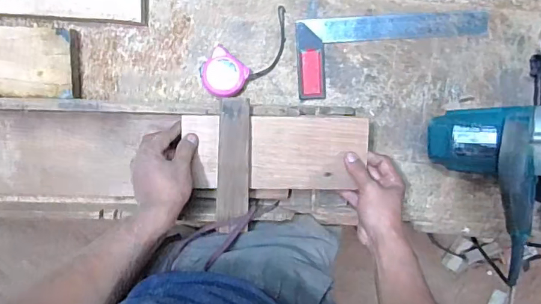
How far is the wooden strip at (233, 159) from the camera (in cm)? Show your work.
Edge pixels: (237, 98), (231, 217)
Physical size ≈ 16.6 cm
Size in pixels = √((237 - 231)² + (217 - 98)²) = 119 px
Focal length ≈ 450 px
Depth = focal length × physical size / size in pixels = 450 × 16.6 / 119 = 62.8 cm
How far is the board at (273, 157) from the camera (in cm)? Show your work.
Edge pixels: (181, 134), (368, 136)
Physical size ≈ 26.9 cm
Size in pixels = √((368 - 181)² + (136 - 134)²) = 187 px
Depth = focal length × physical size / size in pixels = 450 × 26.9 / 187 = 64.7 cm
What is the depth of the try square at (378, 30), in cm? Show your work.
Edge pixels: (295, 40), (488, 28)
Physical size ≈ 30.2 cm
Size in pixels = √((488 - 295)² + (40 - 28)²) = 193 px
Depth = focal length × physical size / size in pixels = 450 × 30.2 / 193 = 70.4 cm
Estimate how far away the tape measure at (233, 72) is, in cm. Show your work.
Edge pixels: (202, 85), (284, 26)
Physical size ≈ 15.7 cm
Size in pixels = √((284 - 202)² + (85 - 26)²) = 101 px
Depth = focal length × physical size / size in pixels = 450 × 15.7 / 101 = 70.0 cm
